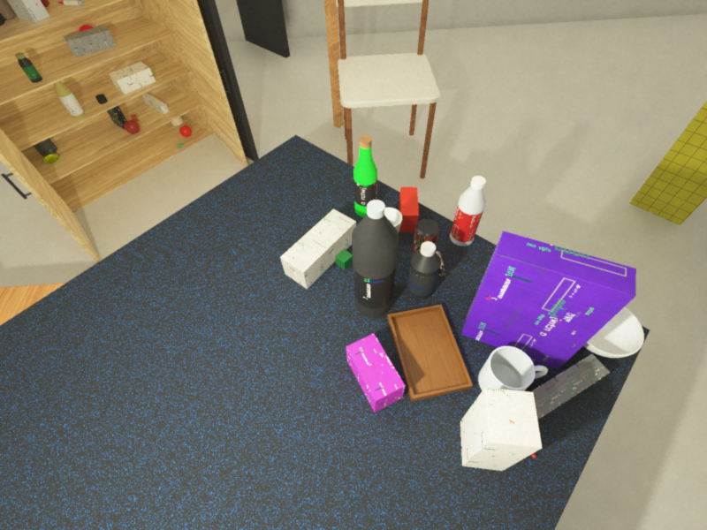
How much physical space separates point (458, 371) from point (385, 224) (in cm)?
35.2

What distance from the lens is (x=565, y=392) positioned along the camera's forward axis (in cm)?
72.6

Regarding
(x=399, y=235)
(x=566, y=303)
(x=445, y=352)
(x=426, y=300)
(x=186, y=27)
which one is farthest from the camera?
(x=186, y=27)

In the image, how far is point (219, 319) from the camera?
2.904 feet

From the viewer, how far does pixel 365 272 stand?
74.1cm

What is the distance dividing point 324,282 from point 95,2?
170.1 cm

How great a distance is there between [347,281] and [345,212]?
0.765 ft

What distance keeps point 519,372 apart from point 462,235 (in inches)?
13.85

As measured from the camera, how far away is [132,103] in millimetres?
2196

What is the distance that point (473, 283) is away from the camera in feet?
3.029

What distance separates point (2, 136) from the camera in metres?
1.496

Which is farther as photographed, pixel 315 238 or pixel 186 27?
pixel 186 27

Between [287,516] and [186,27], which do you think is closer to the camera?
[287,516]

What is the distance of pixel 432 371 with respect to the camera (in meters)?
0.795

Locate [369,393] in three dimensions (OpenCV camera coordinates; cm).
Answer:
(3.0, 23.9, 71.5)

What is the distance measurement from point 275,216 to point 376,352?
51.7cm

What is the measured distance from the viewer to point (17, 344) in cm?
86.2

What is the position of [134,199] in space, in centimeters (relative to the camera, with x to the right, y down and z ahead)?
(-114.4, -34.4, 201.0)

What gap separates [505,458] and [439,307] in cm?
34.0

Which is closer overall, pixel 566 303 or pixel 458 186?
pixel 566 303

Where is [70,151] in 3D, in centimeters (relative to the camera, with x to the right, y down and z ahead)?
(-143.7, -57.6, 194.9)

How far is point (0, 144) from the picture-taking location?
53.64 inches

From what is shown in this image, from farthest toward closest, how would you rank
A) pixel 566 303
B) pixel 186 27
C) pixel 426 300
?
pixel 186 27, pixel 426 300, pixel 566 303
